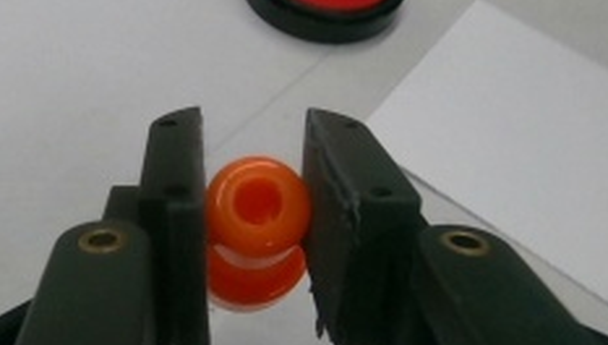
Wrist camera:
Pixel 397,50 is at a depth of 0.24 metres.
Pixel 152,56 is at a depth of 0.21 metres.
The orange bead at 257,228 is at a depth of 0.10 metres.
